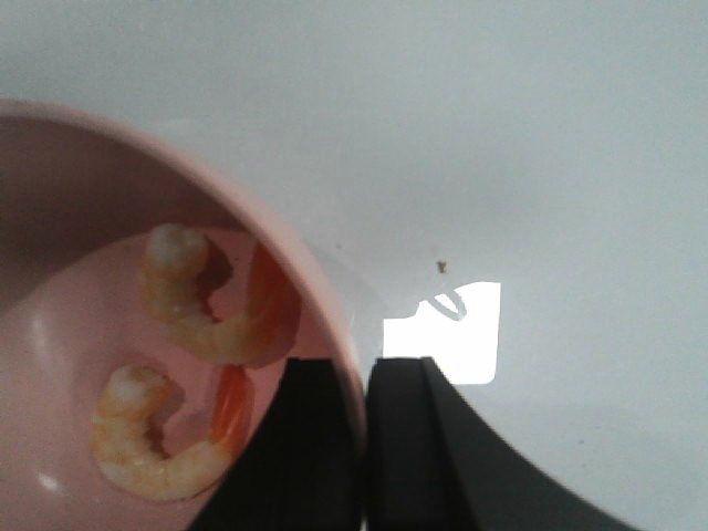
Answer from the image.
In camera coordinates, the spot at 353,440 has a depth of 8.4 cm.
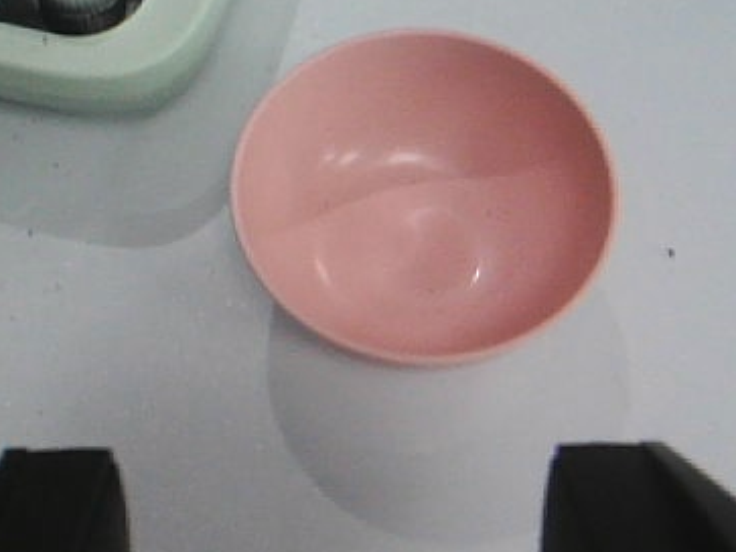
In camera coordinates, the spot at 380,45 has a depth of 36.7 cm.
